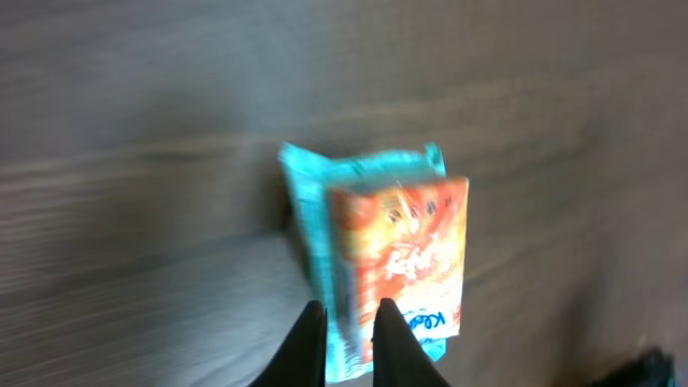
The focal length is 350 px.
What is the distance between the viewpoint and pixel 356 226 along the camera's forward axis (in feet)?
0.422

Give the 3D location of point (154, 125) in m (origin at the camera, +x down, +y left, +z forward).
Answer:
(-0.044, 0.119, 0.218)

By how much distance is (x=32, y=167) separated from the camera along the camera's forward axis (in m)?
0.201

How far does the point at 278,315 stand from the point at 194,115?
159 millimetres

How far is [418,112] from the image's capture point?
276 millimetres

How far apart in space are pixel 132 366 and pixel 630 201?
1.628ft

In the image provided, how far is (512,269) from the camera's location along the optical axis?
342mm

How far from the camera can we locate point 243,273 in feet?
0.835

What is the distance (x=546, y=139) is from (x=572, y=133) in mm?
33

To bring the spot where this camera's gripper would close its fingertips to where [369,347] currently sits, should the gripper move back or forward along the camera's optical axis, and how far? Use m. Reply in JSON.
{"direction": "back", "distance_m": 0.028}

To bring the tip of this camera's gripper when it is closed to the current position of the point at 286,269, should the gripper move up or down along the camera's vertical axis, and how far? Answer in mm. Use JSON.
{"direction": "down", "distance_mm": 23}

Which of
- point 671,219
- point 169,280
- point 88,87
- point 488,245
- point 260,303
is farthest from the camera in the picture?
point 671,219

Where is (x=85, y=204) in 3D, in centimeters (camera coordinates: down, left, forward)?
(0.6, 16.0, 21.3)

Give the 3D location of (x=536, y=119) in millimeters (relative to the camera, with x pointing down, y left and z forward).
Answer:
(-68, -176, 317)

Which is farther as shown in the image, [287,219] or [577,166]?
[577,166]

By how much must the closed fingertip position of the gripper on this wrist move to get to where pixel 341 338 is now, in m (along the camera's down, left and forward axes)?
(0.028, 0.001, 0.054)

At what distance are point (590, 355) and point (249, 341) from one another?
1.302 ft

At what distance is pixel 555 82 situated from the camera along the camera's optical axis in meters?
0.316

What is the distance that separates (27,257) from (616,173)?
19.98 inches

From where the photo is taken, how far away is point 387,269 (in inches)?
5.37

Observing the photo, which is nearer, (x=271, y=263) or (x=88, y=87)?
(x=88, y=87)

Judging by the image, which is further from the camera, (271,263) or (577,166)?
(577,166)

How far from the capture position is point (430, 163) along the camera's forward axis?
16.3cm

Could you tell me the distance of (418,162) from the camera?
162 mm

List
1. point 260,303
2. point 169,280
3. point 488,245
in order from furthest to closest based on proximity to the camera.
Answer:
1. point 488,245
2. point 260,303
3. point 169,280

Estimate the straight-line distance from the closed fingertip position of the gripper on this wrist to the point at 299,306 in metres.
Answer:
0.190

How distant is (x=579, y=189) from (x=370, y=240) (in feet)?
1.050
